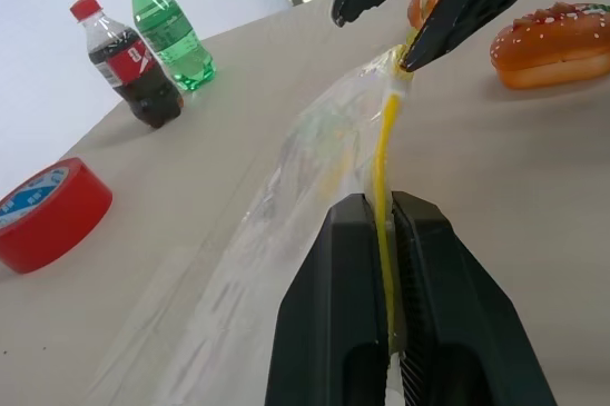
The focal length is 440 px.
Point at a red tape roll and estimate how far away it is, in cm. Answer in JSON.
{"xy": [41, 219], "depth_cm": 39.3}
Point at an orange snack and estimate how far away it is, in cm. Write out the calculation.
Pixel: (563, 43)
Endpoints: (552, 7), (565, 82)
Span in pixels = sqrt((565 - 552)**2 + (82 - 7)**2) = 76 px
Physical span ~ 4.7 cm
Depth = focal length * physical span / span in pixels = 440 * 4.7 / 76 = 27.2 cm
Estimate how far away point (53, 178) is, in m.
0.44
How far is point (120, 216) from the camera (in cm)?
41.1
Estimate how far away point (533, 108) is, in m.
0.26
